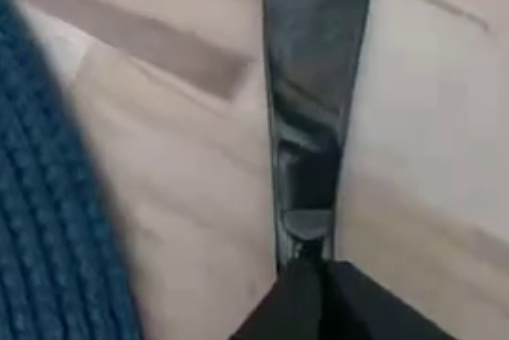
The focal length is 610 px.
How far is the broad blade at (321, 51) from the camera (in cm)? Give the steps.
Physical span ~ 1.7 cm
Opposite edges: (267, 49), (359, 53)
Apparent span = sqrt((359 - 267)**2 + (53 - 49)**2) = 92 px
Depth = focal length * physical span / apparent span = 610 * 1.7 / 92 = 11.3 cm
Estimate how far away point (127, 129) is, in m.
0.119
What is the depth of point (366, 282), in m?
0.095
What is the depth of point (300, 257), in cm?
11.1
